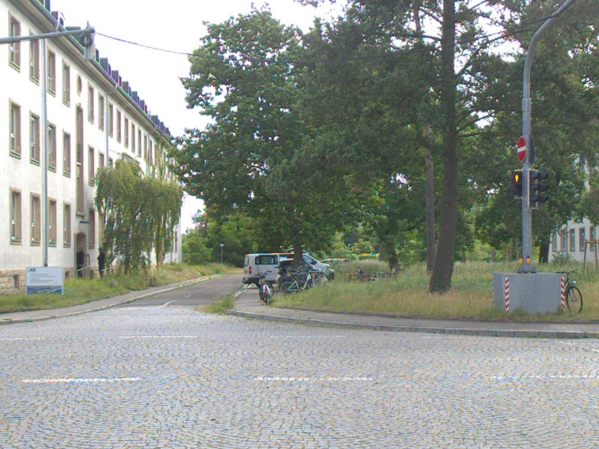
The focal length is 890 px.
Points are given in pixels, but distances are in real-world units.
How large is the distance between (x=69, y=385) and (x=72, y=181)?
125 ft

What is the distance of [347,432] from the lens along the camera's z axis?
307 inches

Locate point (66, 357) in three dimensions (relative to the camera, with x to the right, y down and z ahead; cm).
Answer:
(-358, 195, 1377)

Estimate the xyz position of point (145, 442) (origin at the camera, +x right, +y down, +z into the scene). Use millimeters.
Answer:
(-1298, 1748, 7496)

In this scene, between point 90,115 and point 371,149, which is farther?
point 90,115

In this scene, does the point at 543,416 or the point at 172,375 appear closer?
the point at 543,416

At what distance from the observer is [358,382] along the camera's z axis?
11.0 m

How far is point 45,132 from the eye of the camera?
4223 cm

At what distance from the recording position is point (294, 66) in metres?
41.6

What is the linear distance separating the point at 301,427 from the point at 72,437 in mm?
2009

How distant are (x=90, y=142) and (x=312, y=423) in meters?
46.2

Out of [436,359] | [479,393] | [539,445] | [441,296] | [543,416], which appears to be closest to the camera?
[539,445]

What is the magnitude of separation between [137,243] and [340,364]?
133 feet

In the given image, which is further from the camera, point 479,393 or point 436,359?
point 436,359

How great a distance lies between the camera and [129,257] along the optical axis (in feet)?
168

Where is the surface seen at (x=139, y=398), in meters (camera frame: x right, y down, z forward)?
(-1.74, 1.81, 9.69)

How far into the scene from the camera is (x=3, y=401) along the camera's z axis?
9697 mm

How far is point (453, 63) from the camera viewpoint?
2957cm

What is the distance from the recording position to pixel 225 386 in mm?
10525

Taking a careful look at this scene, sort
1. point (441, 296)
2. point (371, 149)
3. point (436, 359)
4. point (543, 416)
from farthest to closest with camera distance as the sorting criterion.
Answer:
point (441, 296) > point (371, 149) > point (436, 359) > point (543, 416)

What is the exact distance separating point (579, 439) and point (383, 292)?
832 inches

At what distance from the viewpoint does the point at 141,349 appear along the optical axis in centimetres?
1491

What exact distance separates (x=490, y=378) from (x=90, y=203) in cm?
4346
